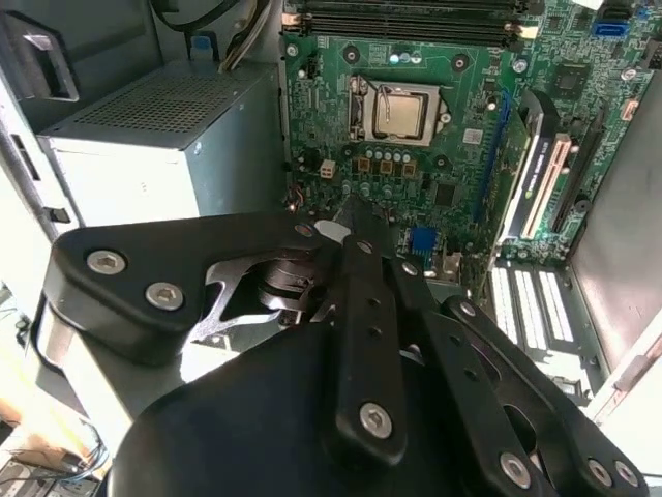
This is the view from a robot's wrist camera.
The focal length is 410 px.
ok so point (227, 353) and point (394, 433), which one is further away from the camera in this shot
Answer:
point (227, 353)
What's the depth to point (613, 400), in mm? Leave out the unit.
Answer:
226
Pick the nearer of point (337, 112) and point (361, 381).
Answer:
point (361, 381)
